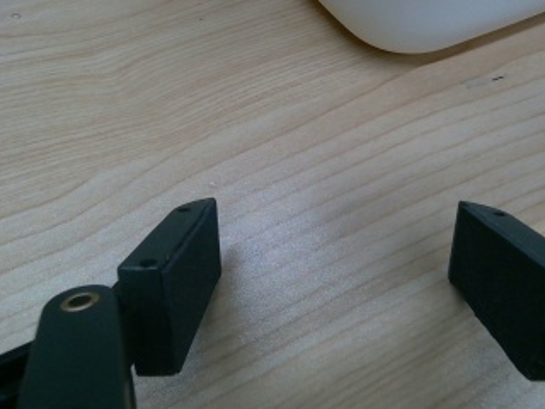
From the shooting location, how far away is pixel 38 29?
166mm

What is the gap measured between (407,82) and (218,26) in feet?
0.28

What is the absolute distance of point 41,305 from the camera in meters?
0.11

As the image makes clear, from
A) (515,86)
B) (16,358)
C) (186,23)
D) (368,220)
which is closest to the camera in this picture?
(16,358)

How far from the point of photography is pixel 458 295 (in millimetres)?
100

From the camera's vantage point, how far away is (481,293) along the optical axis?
7.7cm

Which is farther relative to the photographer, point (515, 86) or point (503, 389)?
point (515, 86)

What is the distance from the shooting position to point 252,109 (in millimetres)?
138

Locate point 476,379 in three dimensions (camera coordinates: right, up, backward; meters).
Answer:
(0.052, -0.044, -0.089)

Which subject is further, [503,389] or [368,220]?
[368,220]

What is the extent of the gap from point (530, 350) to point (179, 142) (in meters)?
0.12

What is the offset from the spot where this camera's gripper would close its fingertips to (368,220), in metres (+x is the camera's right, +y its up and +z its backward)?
(0.012, 0.003, -0.001)

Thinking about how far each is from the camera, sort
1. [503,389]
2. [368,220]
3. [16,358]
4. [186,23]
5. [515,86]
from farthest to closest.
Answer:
1. [186,23]
2. [515,86]
3. [368,220]
4. [503,389]
5. [16,358]

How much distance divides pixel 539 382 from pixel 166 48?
169 millimetres

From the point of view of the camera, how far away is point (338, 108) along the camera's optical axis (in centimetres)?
13.6

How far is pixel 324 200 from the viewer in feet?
0.39

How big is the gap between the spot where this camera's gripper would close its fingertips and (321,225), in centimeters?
0.3

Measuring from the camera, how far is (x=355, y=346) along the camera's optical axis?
9.6cm

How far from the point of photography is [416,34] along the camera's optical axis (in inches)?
5.10

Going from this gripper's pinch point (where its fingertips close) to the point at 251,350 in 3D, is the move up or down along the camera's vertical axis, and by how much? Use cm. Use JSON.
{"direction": "down", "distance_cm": 3.1}

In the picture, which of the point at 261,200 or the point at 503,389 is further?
the point at 261,200

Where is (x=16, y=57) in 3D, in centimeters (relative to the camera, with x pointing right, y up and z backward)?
(-10.4, 6.0, -15.8)

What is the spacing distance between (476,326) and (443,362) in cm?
1.4

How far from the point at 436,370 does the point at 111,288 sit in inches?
3.13

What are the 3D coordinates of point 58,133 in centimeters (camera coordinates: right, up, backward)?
(-7.6, 2.5, -13.7)

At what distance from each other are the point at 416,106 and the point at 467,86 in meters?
0.02

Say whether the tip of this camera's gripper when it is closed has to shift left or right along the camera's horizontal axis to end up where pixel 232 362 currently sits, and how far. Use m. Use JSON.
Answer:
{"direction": "left", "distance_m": 0.028}
